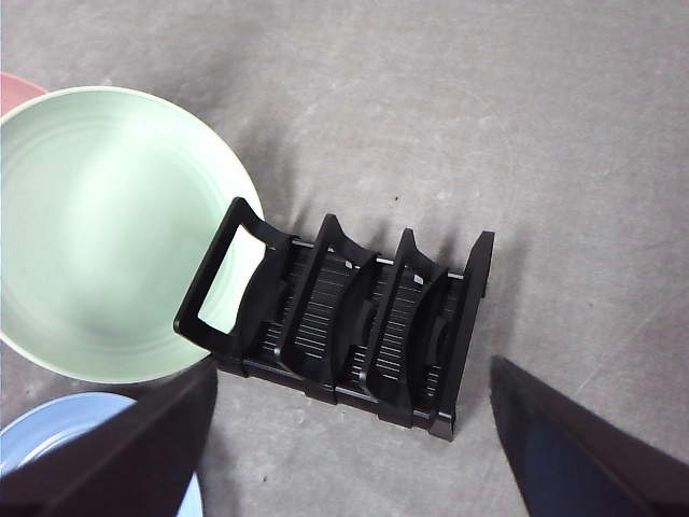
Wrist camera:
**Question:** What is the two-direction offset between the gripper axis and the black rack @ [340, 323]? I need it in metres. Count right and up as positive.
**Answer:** -0.009, -0.097

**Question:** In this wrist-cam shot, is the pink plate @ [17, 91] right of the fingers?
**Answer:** no

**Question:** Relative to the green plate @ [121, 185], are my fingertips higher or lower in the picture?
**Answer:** lower

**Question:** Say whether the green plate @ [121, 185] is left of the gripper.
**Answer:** yes

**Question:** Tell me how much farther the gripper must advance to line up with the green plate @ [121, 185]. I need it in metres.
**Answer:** 0.241

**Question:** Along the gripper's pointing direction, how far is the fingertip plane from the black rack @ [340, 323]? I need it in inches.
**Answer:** 7.9

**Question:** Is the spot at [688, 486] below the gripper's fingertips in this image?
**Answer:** yes

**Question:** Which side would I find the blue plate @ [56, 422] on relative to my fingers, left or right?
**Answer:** left

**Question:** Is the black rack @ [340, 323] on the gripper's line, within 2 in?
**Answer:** no

